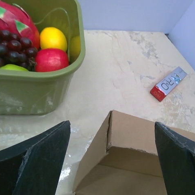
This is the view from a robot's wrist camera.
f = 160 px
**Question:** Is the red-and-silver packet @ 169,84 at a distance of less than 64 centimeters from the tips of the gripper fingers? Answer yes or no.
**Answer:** Yes

